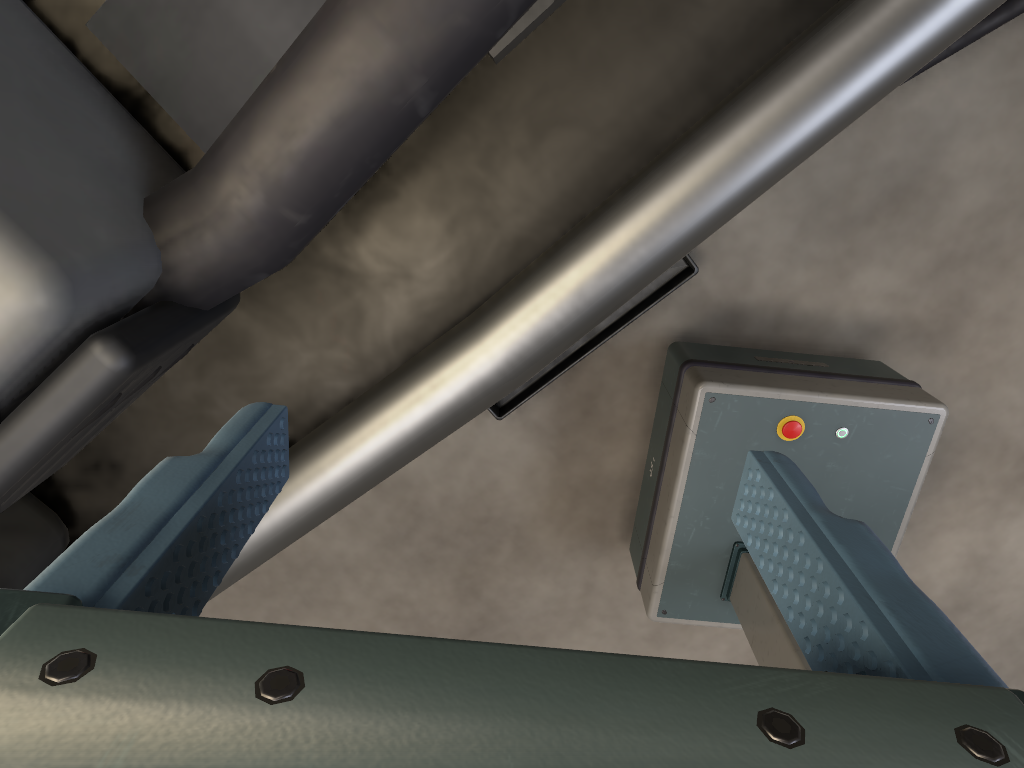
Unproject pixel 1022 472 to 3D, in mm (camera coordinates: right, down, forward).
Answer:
(1125, 195, 1459)

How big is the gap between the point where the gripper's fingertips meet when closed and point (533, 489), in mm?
1346

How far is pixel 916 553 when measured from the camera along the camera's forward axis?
5.052 ft

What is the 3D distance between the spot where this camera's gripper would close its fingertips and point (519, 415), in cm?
126.2

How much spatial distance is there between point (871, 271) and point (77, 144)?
1.34 meters

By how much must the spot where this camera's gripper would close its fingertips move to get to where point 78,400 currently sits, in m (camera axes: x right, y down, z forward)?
(-0.202, -0.012, 0.145)

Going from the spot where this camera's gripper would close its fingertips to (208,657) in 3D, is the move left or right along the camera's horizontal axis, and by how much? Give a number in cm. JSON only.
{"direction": "left", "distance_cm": 3.2}

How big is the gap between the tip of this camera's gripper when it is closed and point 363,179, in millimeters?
238

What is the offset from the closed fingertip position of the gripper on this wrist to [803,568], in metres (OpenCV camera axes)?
(0.055, 0.016, -0.035)

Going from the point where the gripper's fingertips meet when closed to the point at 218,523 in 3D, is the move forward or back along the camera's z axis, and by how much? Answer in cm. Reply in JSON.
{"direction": "back", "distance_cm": 4.0}

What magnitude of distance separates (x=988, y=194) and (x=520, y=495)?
1.10 meters

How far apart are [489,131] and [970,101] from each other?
1.19m

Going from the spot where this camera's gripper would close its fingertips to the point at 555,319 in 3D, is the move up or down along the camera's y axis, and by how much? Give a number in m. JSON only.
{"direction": "up", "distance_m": 0.059}

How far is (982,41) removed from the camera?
1.15 m

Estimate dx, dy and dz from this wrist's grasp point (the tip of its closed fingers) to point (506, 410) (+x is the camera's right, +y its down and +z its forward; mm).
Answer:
(-12, 36, 1213)

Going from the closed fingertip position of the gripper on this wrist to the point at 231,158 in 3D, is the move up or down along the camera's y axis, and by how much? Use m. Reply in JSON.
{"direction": "up", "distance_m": 0.132}

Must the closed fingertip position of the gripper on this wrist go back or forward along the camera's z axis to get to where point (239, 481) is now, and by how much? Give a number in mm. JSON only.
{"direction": "back", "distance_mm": 33}

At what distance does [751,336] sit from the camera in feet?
4.44

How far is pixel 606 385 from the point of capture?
4.579ft

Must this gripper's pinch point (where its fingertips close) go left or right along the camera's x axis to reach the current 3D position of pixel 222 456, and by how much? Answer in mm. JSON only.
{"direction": "left", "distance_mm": 58}
